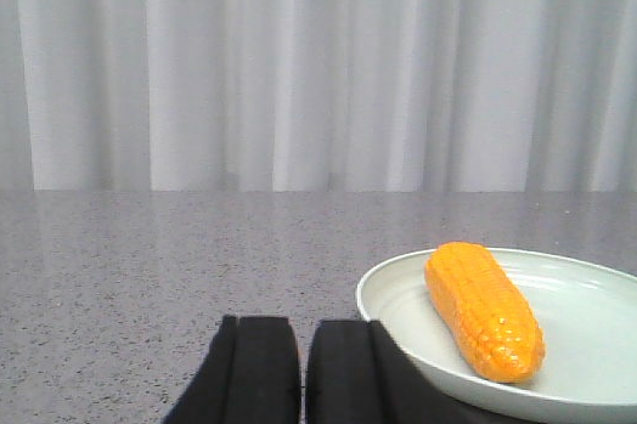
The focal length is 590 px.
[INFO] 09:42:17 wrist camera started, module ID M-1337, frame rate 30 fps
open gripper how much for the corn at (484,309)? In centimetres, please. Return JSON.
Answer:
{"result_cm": 4.4}
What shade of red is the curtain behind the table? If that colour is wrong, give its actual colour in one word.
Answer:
Grey
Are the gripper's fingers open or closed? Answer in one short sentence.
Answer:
The gripper is closed, or very nearly so, with its two fingers close together.
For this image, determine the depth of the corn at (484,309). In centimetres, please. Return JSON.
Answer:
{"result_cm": 32.1}
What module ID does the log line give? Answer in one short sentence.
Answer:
The module ID is M-1337.
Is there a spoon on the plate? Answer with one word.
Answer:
No
